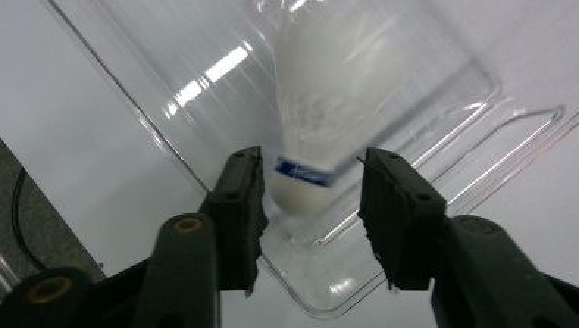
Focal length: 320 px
Guess how far pixel (x=542, y=202) is from the lens.
Answer: 18.5 centimeters
Tell me the distance between the camera and pixel (x=279, y=211).
Answer: 18.0 centimeters
Say how far pixel (x=472, y=255) is from pixel (x=278, y=315).
Answer: 14.2 centimeters
